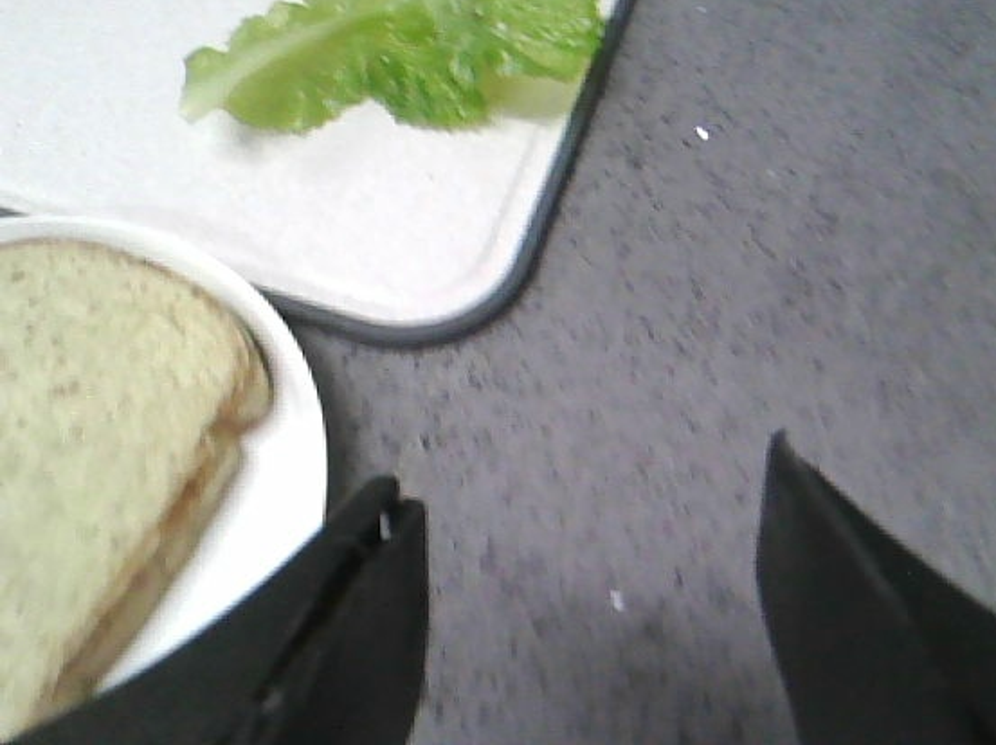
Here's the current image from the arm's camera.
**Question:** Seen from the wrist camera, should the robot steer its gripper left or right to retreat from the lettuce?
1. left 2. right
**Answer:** 2

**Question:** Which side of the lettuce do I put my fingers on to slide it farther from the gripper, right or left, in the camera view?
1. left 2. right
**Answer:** 2

